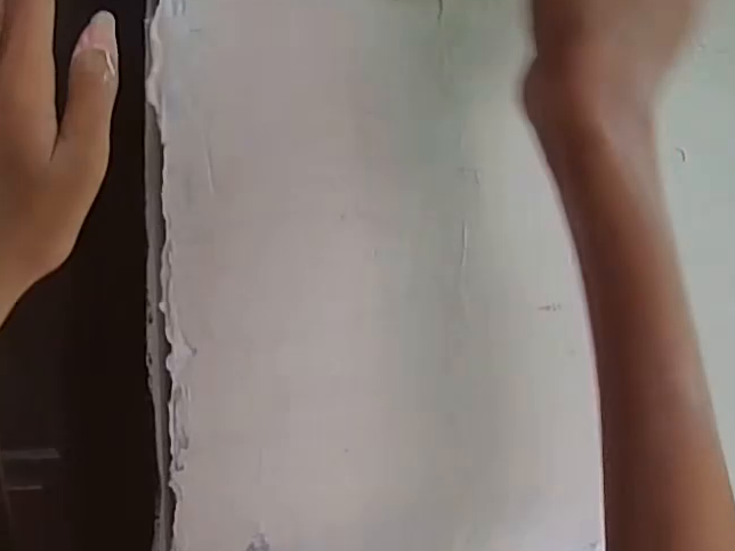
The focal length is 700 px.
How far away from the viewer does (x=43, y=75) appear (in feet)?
0.76

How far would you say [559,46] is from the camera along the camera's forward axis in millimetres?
212

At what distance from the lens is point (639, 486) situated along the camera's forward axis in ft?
0.80

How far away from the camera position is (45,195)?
0.23m

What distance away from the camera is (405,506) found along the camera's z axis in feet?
1.37

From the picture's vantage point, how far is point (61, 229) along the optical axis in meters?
0.25

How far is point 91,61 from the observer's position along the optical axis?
0.24 m
